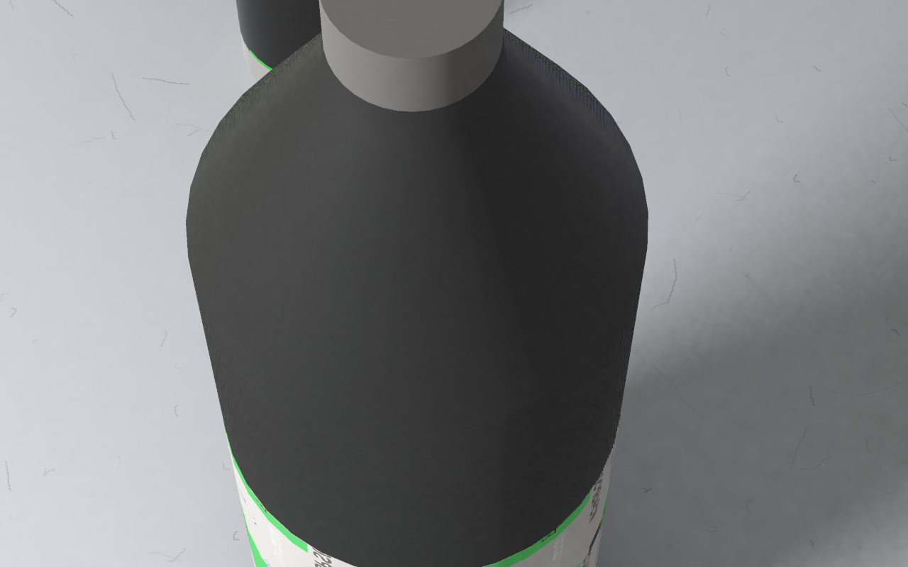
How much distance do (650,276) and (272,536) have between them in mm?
220

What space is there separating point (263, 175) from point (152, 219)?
0.301 m

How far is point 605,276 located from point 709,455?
25.6 centimetres

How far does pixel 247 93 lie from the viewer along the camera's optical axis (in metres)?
0.439

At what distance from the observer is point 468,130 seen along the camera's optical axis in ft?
1.253

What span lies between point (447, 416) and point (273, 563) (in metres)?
0.123

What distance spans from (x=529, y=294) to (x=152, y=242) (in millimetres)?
310

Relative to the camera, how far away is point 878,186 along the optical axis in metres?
0.706

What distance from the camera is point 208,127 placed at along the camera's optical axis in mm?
715

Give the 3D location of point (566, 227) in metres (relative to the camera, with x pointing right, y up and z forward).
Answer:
(0.020, 0.010, 0.406)

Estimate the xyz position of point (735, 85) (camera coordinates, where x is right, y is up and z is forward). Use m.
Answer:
(0.089, 0.063, 0.723)

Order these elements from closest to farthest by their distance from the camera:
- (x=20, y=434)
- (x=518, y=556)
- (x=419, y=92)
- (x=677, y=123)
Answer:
(x=419, y=92) → (x=518, y=556) → (x=20, y=434) → (x=677, y=123)

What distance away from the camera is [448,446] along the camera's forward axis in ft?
1.389

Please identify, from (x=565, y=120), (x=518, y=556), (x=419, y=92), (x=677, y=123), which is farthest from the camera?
(x=677, y=123)

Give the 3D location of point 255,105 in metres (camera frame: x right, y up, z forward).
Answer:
(-0.036, 0.032, 0.417)

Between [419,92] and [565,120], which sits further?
[565,120]

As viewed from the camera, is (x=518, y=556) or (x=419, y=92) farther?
(x=518, y=556)

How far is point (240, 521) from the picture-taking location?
655 mm

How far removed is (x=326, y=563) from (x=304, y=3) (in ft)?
0.745

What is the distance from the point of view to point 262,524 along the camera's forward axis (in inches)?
19.90

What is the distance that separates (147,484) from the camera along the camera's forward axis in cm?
66.0

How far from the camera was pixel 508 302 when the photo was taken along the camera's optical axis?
0.404 meters

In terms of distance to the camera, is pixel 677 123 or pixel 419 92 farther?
pixel 677 123
